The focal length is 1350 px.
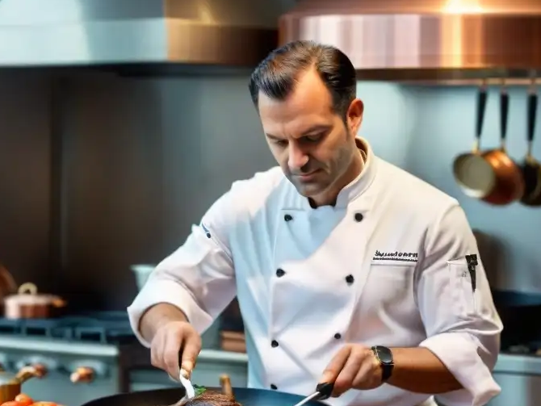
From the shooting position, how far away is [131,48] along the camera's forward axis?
4429mm

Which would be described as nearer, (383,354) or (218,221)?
(383,354)

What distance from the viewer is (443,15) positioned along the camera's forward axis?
3.17 meters

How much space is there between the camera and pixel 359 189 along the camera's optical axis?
3.22 metres

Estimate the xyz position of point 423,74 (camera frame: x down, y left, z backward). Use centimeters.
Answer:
(-44, -52, -463)

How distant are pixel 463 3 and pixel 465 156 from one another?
1.63 m

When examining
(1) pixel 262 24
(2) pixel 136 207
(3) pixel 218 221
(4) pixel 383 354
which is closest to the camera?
(4) pixel 383 354

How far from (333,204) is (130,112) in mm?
2483

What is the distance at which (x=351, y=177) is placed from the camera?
323cm

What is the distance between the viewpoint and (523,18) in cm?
313

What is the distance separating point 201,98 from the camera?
5.42 m

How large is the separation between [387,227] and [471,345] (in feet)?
1.23

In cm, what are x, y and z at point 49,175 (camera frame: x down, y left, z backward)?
(-12, 93, -570)

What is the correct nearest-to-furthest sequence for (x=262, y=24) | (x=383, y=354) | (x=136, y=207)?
(x=383, y=354) → (x=262, y=24) → (x=136, y=207)

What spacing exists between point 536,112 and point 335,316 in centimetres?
186

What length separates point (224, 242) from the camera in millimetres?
3400

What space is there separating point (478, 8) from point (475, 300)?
0.69m

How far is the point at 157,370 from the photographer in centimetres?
473

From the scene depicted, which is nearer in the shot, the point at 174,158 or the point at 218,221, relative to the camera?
the point at 218,221

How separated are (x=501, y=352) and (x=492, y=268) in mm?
601

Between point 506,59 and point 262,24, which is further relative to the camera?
point 262,24

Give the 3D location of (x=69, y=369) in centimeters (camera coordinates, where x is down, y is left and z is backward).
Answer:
(59, 72, -480)

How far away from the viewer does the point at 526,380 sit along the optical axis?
14.1ft
